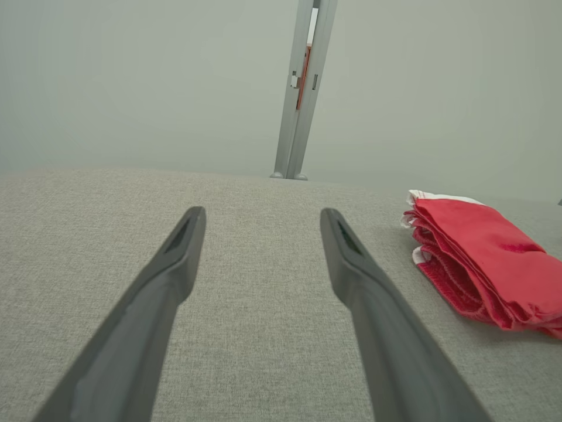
1. Point (467,15) closer than point (538,136)?
A) No
B) Yes
B) Yes
2. What's the depth to point (187,385)?
A) 18.0 centimetres
B) 29.8 centimetres
A) 18.0 centimetres
3. Which has the lower depth value, point (467,330) or point (40,152)?
A) point (40,152)
B) point (467,330)
B) point (467,330)
4. Depth reading at point (461,86)?
A) 129.7 centimetres
B) 74.6 centimetres
B) 74.6 centimetres
5. Looking at this photo, what's the depth of point (315,143)?
A) 139.5 centimetres
B) 77.2 centimetres
B) 77.2 centimetres
